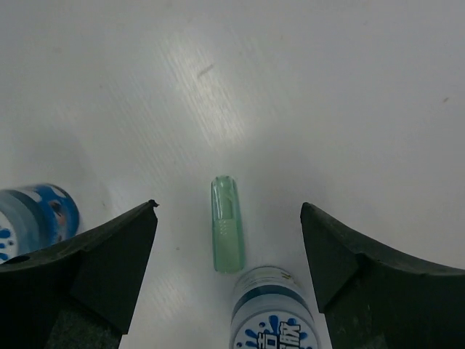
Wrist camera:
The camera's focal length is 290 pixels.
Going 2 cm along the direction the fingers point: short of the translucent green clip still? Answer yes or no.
Yes
